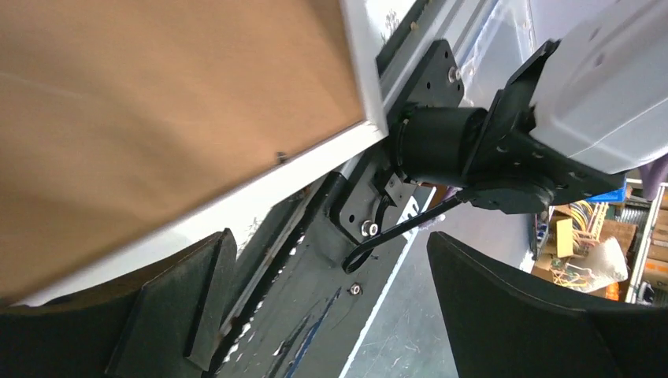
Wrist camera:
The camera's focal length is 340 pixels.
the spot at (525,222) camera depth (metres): 0.60
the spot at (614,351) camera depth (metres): 0.05
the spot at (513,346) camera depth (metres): 0.08
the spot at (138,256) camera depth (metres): 0.17
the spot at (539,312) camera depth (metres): 0.07
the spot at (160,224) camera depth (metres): 0.17
